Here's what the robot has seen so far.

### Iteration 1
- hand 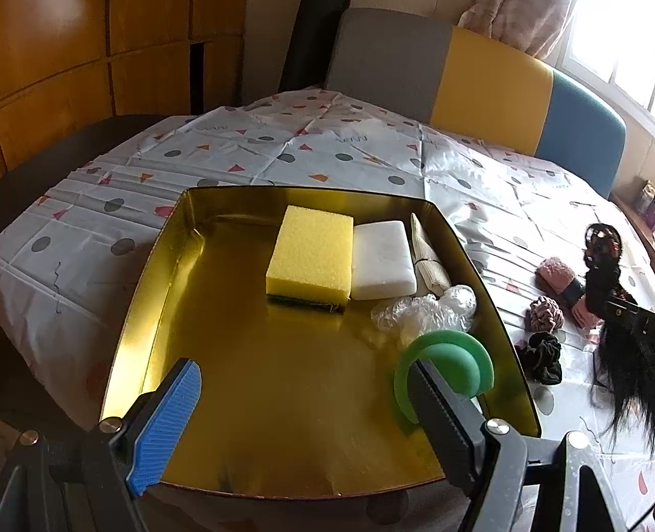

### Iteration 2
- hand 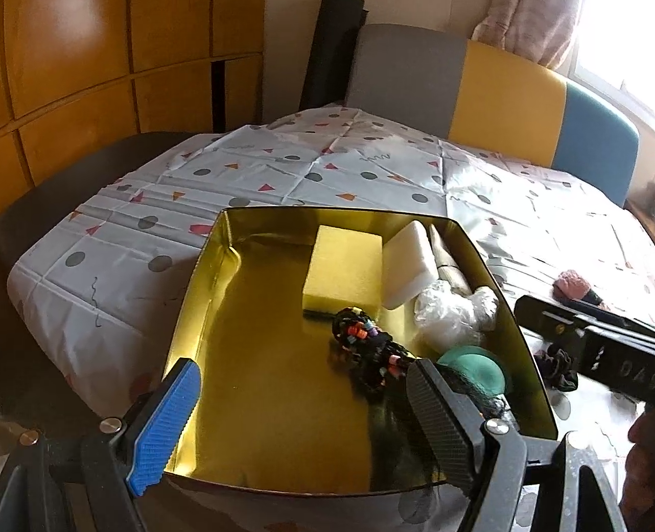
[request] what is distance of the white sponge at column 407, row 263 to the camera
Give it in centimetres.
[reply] About 27.9 cm.
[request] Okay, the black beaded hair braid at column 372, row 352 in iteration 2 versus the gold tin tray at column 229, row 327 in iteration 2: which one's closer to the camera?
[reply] It looks like the black beaded hair braid is nearer.
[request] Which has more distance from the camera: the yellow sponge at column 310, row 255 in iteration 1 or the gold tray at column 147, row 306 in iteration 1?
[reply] The farther one is the yellow sponge.
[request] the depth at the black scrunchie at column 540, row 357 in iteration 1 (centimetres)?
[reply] Around 22.7 cm.
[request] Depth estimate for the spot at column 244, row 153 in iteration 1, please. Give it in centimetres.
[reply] It's about 47.8 cm away.
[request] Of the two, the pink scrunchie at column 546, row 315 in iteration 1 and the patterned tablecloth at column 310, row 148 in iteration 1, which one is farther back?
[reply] The patterned tablecloth lies farther out.
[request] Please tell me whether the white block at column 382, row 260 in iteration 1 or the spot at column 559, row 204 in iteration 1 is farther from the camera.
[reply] The spot at column 559, row 204 in iteration 1, by depth.
